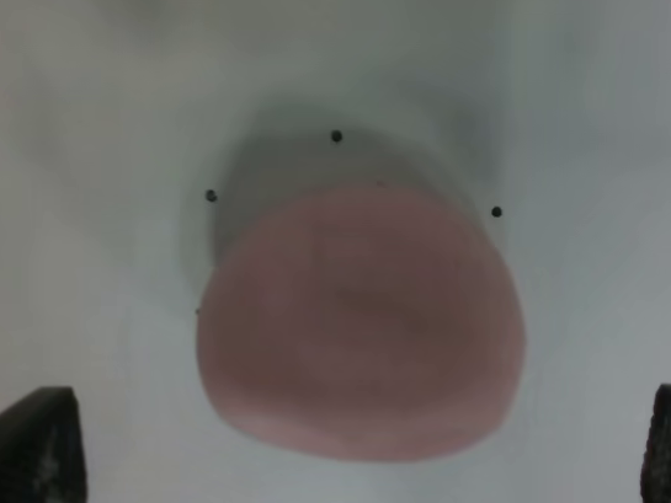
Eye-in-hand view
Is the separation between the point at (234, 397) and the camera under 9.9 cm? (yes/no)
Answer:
no
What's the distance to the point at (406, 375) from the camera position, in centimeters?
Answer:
16.4
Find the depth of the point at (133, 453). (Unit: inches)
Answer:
8.3
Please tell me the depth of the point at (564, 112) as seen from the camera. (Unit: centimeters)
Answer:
17.4
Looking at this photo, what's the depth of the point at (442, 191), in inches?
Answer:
7.1
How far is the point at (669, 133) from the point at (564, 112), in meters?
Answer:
0.025
